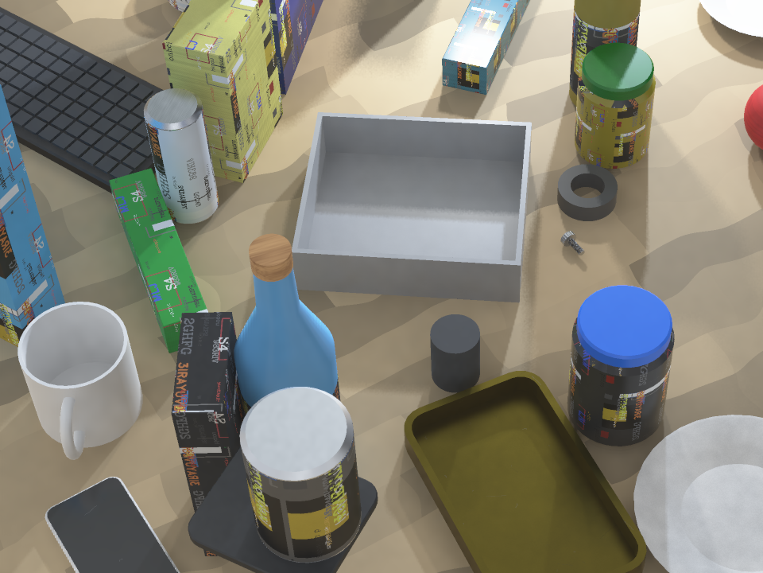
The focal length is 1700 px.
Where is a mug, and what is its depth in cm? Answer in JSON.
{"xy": [78, 359], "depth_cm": 150.2}
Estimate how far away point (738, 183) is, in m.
1.617
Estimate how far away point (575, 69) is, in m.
1.659
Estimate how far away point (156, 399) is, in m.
1.484
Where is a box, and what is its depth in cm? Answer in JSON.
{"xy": [156, 252], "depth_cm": 154.0}
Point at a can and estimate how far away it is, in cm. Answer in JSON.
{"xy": [302, 473], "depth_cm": 108.0}
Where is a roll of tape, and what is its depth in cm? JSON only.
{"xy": [590, 180], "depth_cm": 161.4}
